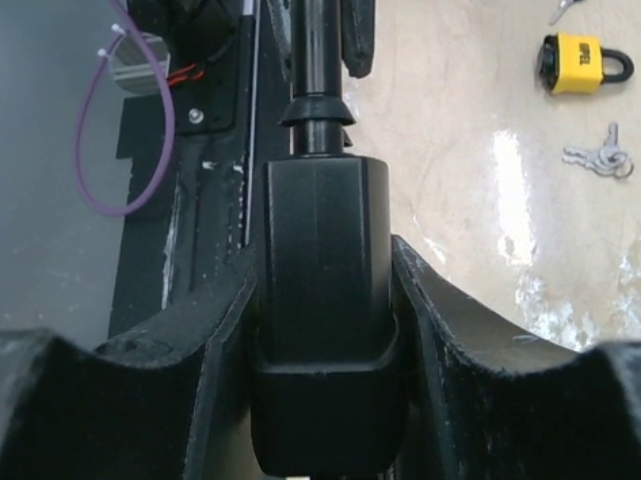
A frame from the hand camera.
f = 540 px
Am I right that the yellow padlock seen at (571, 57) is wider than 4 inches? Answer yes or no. no
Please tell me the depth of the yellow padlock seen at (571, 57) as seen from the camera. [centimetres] roughly 42 centimetres
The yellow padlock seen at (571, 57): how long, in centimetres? roughly 8 centimetres
